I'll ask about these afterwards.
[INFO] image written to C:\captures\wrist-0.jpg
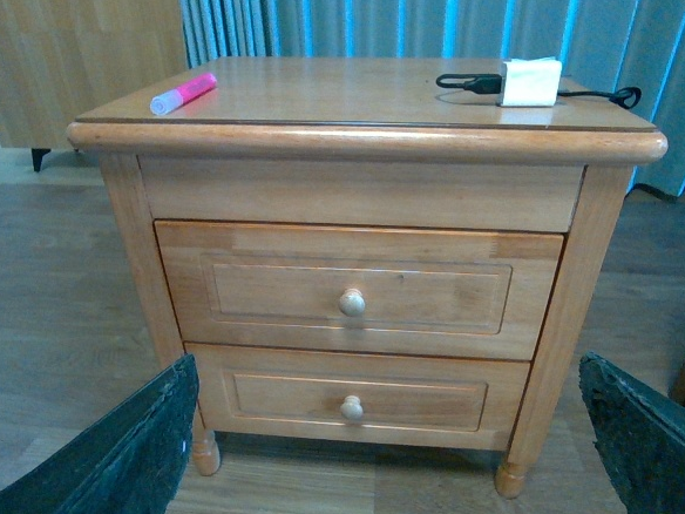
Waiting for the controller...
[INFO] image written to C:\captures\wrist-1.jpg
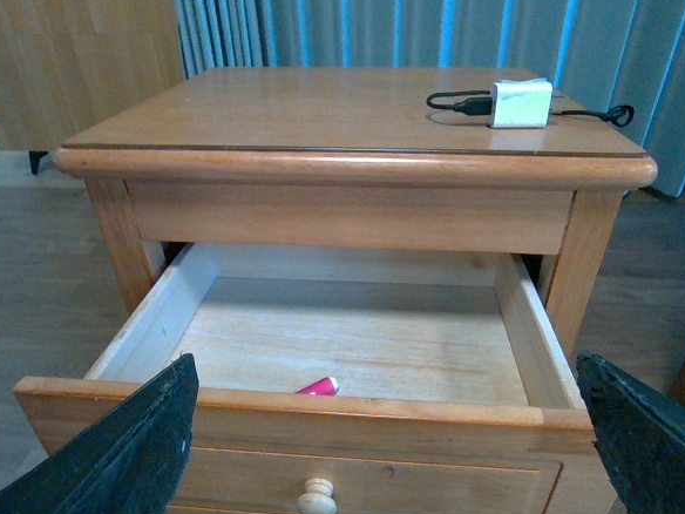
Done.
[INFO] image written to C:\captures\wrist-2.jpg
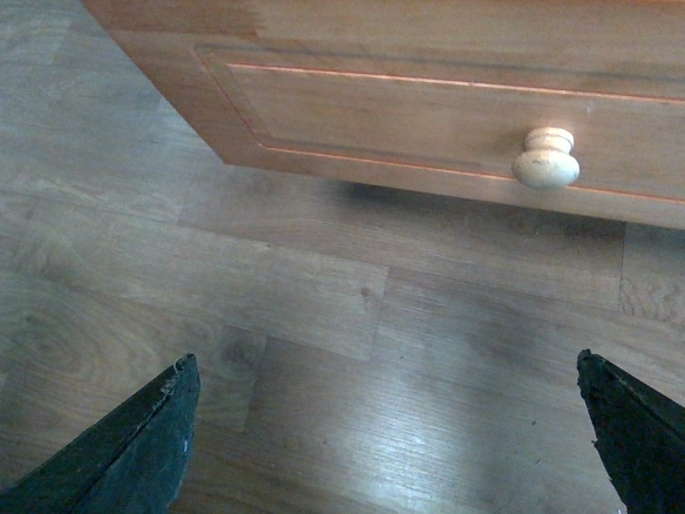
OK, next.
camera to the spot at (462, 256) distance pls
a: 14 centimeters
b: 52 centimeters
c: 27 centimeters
b

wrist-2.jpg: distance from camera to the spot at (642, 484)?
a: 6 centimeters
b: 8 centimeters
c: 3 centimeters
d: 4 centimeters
b

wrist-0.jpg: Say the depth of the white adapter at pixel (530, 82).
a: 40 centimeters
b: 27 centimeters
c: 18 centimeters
a

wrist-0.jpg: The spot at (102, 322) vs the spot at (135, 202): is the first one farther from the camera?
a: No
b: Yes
b

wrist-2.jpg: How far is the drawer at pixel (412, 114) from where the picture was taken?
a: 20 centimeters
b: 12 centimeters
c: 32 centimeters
a

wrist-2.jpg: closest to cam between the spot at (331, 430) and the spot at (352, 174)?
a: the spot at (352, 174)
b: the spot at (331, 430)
a

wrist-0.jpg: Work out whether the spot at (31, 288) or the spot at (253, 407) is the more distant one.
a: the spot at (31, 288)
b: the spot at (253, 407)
a

